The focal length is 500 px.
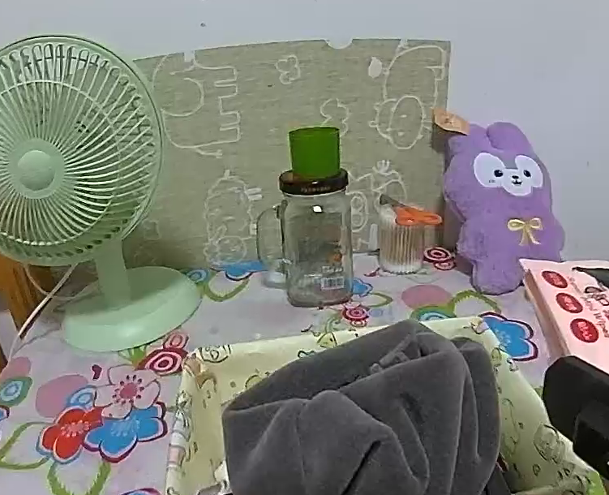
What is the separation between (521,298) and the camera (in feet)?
1.71

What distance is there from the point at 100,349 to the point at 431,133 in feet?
1.55

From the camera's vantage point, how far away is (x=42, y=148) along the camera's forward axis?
14.46 inches

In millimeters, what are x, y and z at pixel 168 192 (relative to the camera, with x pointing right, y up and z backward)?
(-177, 74, -631)

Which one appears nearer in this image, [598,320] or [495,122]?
[598,320]

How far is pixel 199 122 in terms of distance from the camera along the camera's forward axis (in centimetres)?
60.1

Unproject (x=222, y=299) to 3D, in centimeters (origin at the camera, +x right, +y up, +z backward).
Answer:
(-9.6, -5.8, -57.7)

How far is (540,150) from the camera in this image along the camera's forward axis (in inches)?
24.89

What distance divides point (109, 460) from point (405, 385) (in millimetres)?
344

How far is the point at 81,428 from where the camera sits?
0.38 meters

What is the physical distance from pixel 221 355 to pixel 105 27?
46.3cm

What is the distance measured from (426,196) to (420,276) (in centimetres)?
12.5

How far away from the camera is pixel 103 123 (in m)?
0.38

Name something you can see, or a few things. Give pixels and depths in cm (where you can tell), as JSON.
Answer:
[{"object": "pink wipes pack", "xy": [602, 326], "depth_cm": 11.8}, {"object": "pale yellow fabric basket", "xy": [546, 440]}, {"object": "glass jar", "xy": [313, 236]}, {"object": "green fan", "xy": [58, 179], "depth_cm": 38.2}, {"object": "purple plush rabbit", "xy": [503, 204], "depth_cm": 53.4}, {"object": "grey drawstring pouch", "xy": [367, 448], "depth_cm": 7.3}]

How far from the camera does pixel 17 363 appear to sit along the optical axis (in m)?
0.48

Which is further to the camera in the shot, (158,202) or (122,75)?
(158,202)

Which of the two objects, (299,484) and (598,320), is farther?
(598,320)

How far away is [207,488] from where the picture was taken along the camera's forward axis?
0.24 m
